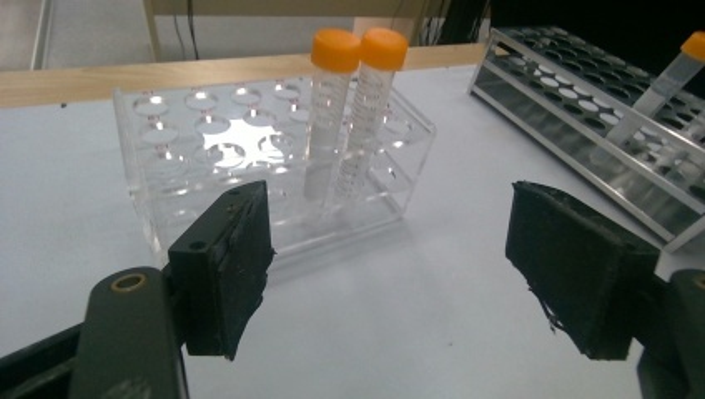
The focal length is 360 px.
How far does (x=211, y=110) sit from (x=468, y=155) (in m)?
0.223

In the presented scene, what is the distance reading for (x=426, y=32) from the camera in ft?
5.607

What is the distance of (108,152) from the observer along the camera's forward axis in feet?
0.828

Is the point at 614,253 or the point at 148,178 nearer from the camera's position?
the point at 614,253

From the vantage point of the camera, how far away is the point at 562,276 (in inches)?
3.16

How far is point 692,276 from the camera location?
60mm

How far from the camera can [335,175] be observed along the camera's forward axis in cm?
19.5

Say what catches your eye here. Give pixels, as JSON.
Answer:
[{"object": "clear plastic rack", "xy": [167, 167]}]

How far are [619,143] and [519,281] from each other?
157 mm

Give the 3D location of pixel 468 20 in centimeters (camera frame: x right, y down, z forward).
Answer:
(44.0, -68.1, 136.4)

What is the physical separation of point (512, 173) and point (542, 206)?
0.810 ft

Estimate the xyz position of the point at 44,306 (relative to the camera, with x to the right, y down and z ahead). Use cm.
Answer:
(-14.7, 5.1, 17.1)

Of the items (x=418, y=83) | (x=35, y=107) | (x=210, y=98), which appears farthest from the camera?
(x=418, y=83)

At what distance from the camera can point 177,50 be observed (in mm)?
1391

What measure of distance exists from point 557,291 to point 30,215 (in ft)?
0.862

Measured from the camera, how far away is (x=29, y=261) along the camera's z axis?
186 millimetres

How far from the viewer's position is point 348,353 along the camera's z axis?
17.9cm

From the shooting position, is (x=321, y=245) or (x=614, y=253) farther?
(x=321, y=245)
